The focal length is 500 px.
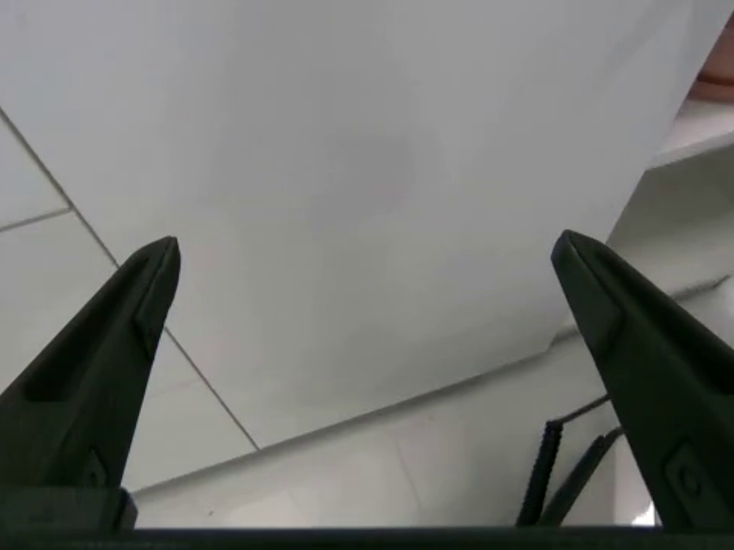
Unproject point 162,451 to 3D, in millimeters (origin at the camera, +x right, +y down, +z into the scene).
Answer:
(-202, 174, 475)

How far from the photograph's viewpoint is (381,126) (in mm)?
231

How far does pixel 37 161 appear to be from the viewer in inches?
7.22

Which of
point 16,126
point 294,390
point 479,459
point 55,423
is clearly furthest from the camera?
point 479,459

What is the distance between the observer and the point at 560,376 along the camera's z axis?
73.9 centimetres

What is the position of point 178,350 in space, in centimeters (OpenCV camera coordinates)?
(-13.0, 5.2, 33.3)

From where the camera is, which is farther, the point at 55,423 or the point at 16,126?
the point at 16,126

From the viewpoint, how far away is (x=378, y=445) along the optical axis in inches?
27.04

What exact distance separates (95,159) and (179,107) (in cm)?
4.1

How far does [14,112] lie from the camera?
6.52 inches

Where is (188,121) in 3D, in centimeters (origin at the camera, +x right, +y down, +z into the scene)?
(-7.1, -6.1, 19.3)

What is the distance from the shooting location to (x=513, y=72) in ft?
0.765

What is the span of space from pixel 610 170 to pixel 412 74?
184 mm

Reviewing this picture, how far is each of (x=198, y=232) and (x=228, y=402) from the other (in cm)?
22.7

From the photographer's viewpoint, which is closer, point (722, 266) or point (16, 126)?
point (16, 126)

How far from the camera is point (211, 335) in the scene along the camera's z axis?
12.95 inches

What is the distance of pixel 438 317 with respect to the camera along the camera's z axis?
42.8 cm

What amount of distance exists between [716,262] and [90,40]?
2.564ft

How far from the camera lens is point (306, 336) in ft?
1.231

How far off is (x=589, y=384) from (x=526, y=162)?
0.540 m

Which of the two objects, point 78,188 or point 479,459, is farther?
point 479,459

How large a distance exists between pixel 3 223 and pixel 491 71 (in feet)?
0.729

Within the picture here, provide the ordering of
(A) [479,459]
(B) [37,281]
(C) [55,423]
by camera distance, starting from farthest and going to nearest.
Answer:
(A) [479,459]
(B) [37,281]
(C) [55,423]
